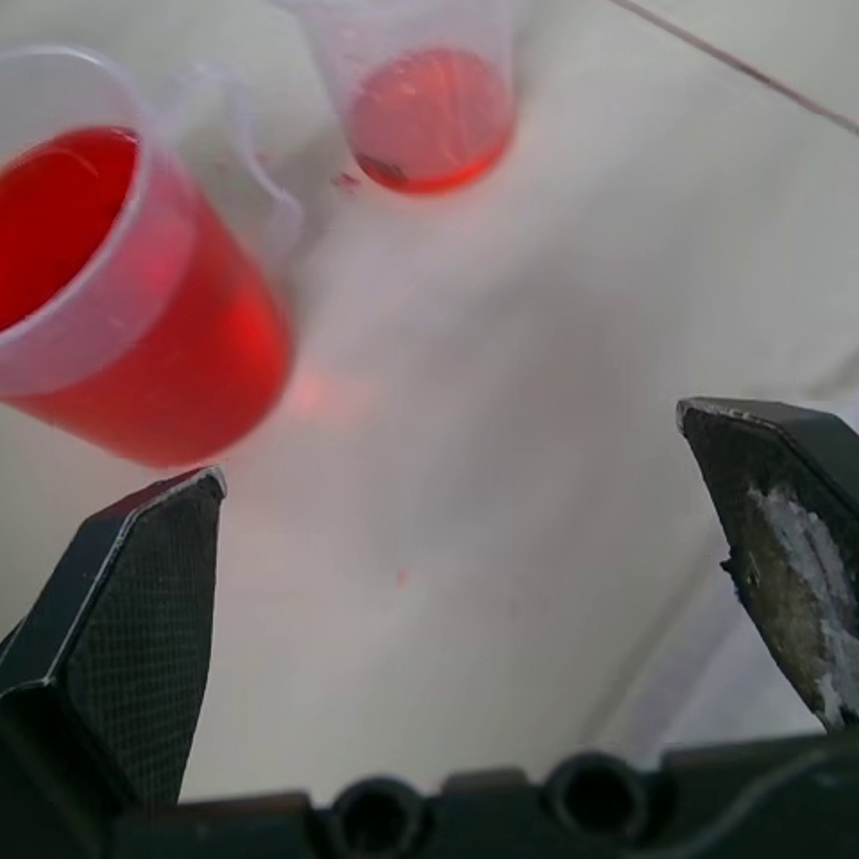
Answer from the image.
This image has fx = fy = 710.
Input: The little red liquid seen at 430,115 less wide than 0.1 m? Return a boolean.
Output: true
